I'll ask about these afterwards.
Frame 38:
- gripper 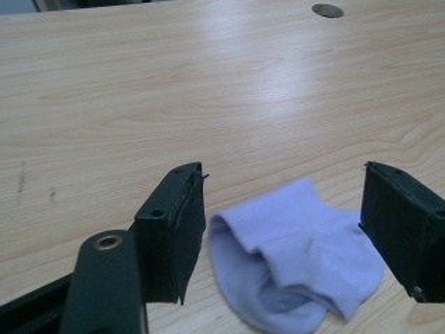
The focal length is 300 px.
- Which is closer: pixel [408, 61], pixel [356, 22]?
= pixel [408, 61]
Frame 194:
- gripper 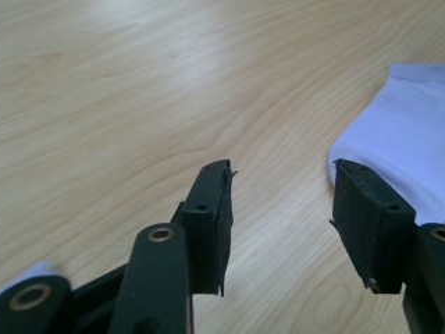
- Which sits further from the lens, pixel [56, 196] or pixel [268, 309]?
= pixel [56, 196]
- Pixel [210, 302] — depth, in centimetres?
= 15.1
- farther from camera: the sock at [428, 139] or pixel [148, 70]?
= pixel [148, 70]
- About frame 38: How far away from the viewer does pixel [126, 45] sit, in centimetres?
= 36.0
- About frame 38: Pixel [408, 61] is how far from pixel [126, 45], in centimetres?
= 34.4
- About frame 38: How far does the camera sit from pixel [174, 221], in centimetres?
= 7.6
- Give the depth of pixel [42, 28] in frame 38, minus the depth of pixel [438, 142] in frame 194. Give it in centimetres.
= 18.4
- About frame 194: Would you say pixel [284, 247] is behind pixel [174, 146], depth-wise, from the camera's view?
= Nope
